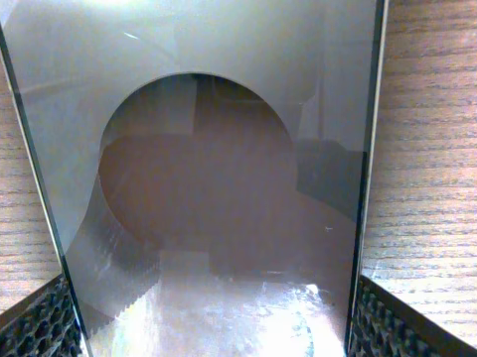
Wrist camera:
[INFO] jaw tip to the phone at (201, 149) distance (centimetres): 4.4
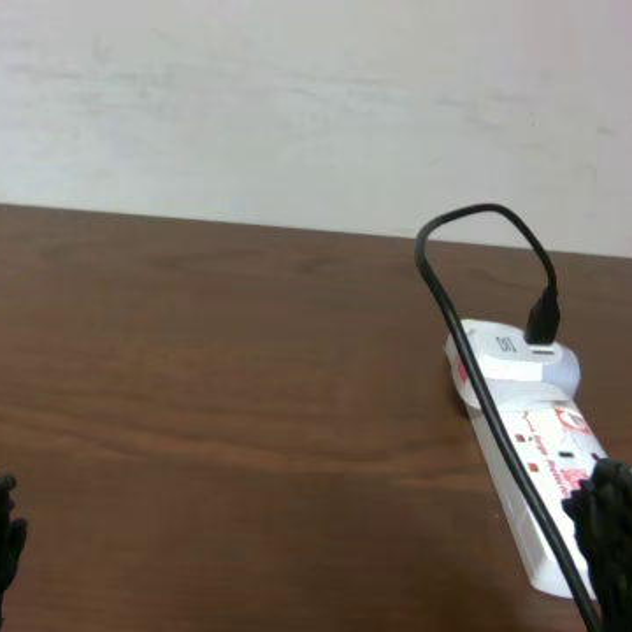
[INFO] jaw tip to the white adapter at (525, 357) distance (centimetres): 31.2
